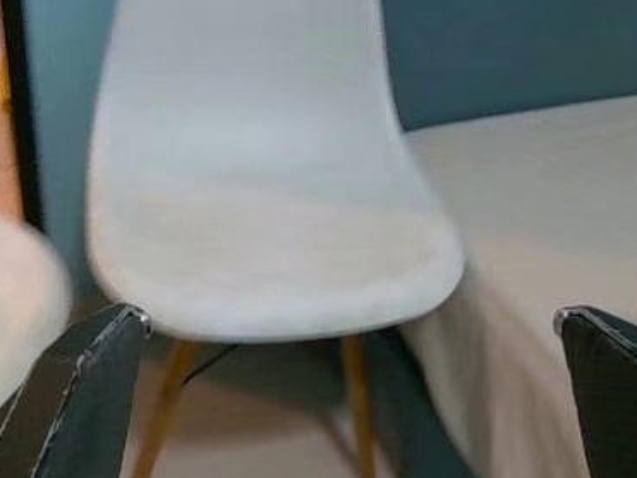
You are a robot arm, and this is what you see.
1. Distance of pixel 97,160 from the lens? Answer in inches. Return JSON.
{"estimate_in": 31.8}
2. Is the gap between the camera and pixel 545,418 smaller than 39 inches? Return JSON.
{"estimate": true}
3. Check whether the distance from the camera to pixel 162,196 exceeds 46 inches. Return JSON.
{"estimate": false}
4. How far is pixel 69,343 from pixel 162,196? Answer in inches. Return JSON.
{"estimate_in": 28.3}
5. Estimate the distance from the camera to pixel 498,461. Answer in inches. Return JSON.
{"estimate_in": 28.6}
6. Say which is more distant from the camera: pixel 316,74 or pixel 69,343. Return JSON.
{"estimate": "pixel 316,74"}
7. What's the depth to pixel 18,24? Answer in inches. Return JSON.
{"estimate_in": 34.4}
